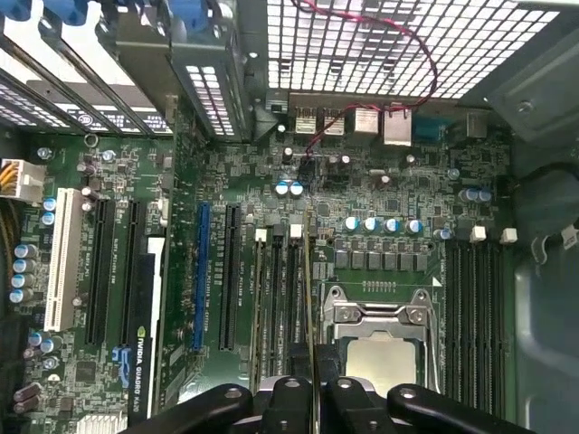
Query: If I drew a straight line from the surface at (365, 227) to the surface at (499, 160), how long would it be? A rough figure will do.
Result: ~11 centimeters.
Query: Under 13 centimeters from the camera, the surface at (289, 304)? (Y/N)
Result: N.
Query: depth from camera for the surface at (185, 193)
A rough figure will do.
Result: ~18 centimeters.
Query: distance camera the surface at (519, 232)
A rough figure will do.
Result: ~24 centimeters.
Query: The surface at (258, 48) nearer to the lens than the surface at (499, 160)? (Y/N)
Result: Y.
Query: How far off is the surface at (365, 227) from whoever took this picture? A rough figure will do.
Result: ~23 centimeters.
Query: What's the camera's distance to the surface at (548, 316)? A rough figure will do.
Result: ~21 centimeters.
